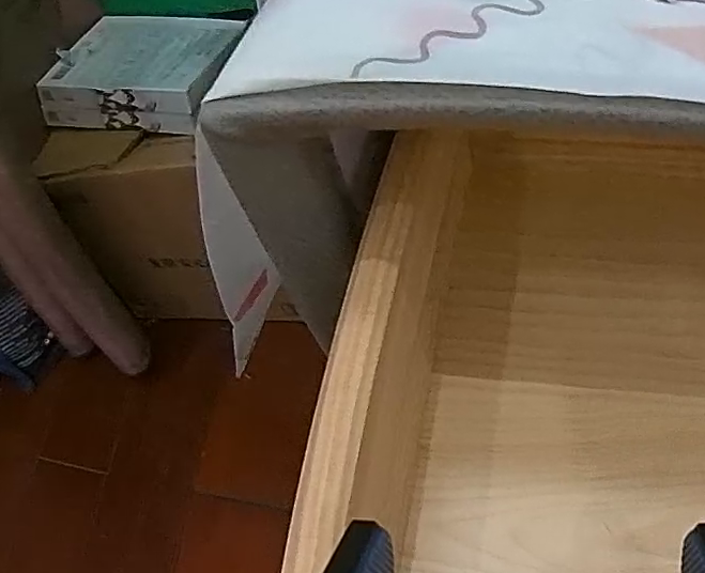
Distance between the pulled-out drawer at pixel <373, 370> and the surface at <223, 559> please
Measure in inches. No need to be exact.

18 in

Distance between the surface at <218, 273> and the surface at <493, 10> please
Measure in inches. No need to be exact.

6 in

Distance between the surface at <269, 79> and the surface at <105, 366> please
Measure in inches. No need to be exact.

25 in

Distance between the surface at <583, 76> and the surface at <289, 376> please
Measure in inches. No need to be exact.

21 in

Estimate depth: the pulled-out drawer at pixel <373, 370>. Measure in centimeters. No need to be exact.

19 cm

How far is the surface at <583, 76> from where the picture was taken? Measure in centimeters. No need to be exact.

14 cm

